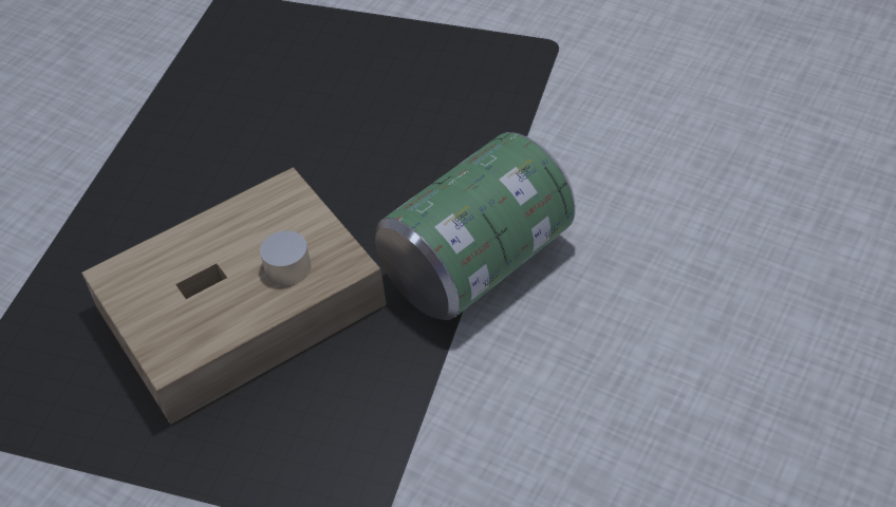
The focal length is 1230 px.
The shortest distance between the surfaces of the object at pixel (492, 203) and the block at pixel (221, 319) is 0.3 inches.
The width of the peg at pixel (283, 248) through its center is 1.1 inches.
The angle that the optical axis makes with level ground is 49 deg.
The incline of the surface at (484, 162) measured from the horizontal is 16 deg.
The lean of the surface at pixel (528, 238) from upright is 11 deg.
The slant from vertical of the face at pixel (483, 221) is 54 deg.
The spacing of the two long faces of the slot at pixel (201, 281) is 0.6 inches.
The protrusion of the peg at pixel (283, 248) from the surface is 0.7 inches.
